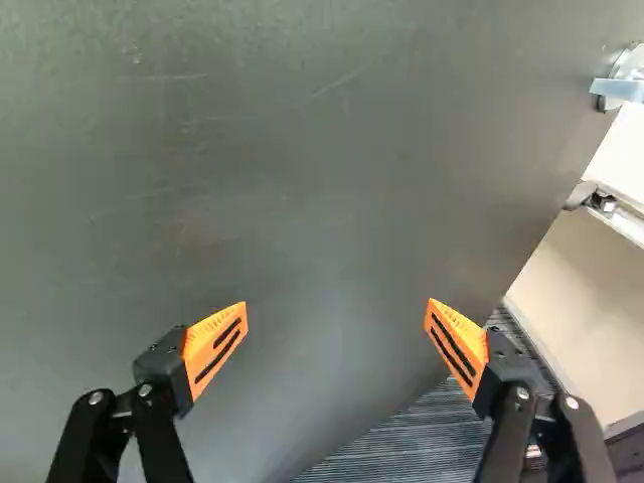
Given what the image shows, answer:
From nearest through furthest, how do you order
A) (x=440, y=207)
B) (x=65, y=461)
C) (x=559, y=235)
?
(x=65, y=461) < (x=440, y=207) < (x=559, y=235)

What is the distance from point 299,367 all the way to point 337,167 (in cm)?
31.2

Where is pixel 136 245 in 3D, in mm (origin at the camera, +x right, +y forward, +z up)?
(-140, 172, 6)

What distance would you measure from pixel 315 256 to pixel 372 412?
27.04 inches

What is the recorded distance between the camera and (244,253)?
0.215 meters

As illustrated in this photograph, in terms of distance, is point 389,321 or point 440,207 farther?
point 389,321

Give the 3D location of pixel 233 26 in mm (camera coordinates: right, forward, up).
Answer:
(-53, 129, 123)

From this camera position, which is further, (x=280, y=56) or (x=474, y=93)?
(x=474, y=93)

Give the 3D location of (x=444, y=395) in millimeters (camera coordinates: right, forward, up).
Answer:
(448, 936, -564)

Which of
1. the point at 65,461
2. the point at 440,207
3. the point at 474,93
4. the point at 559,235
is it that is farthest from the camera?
the point at 559,235

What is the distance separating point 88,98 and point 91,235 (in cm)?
8.4

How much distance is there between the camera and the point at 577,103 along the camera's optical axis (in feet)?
0.988

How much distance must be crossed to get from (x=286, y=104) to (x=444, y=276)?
1.205 feet

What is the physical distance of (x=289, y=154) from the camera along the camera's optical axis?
0.597 ft

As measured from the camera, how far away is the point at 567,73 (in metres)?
0.261

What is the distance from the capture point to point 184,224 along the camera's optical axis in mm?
179

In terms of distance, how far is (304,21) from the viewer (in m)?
0.139

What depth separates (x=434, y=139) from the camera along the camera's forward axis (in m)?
0.233

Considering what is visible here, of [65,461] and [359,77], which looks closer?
[65,461]

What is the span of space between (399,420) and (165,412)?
1.007 m

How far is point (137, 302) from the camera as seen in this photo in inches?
7.73

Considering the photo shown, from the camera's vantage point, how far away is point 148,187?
155mm

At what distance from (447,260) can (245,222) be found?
32.1 centimetres
